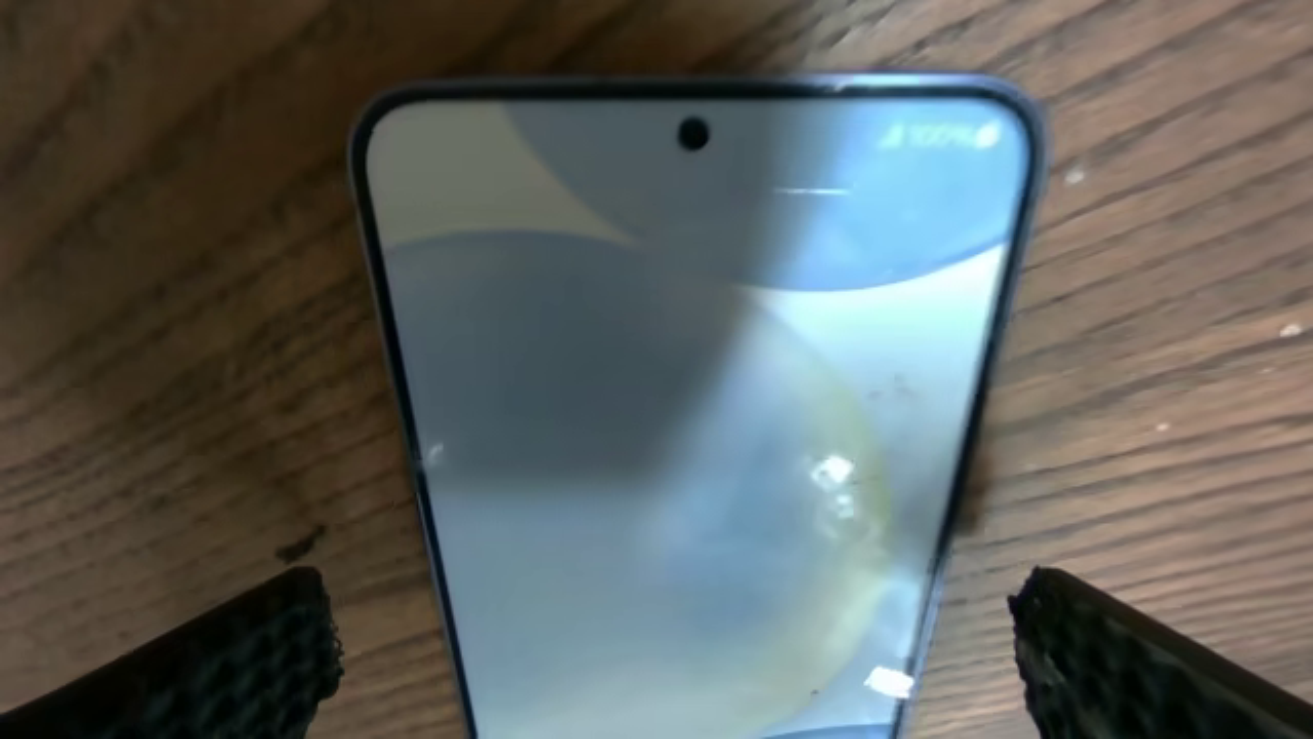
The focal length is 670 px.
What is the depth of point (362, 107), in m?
0.076
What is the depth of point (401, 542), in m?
0.106
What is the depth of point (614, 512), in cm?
10.0
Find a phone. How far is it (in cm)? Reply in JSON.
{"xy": [688, 411], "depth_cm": 9.3}
